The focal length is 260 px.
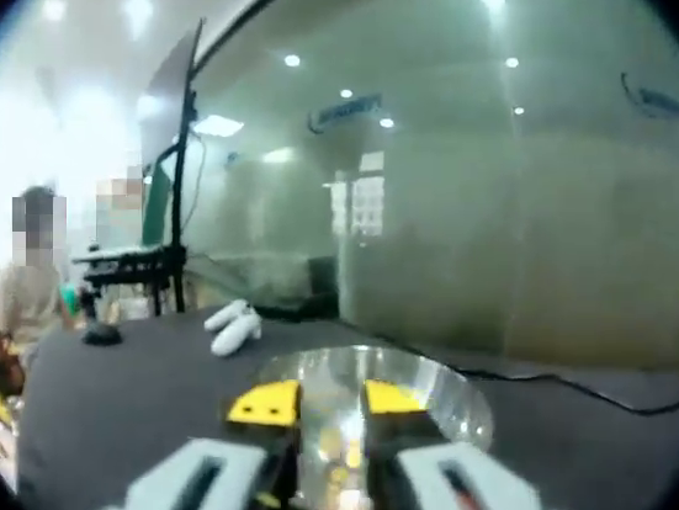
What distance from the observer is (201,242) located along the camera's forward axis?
1169 mm

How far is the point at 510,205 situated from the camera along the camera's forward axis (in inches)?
14.53

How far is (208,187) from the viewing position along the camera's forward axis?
42.39 inches

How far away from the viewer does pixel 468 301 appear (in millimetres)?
437

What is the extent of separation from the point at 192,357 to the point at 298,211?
0.47 m

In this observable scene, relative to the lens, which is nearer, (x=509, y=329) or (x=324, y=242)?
(x=509, y=329)

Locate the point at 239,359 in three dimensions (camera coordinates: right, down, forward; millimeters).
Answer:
(-167, 175, 388)

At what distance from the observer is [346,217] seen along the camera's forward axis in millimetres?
612

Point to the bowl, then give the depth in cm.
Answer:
[459, 399], 17.1 cm

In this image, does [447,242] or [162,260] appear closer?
[447,242]

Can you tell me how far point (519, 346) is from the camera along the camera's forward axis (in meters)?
0.36

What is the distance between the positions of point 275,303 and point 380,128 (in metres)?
0.50

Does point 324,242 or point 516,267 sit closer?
point 516,267

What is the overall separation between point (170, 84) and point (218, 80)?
67.7 cm

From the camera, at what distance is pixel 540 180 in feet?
1.07

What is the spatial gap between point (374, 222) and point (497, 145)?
1.014 feet

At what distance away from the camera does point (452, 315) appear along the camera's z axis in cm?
46.1

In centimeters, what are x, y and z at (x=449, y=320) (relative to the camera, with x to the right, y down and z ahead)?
(21.7, 12.8, 46.7)
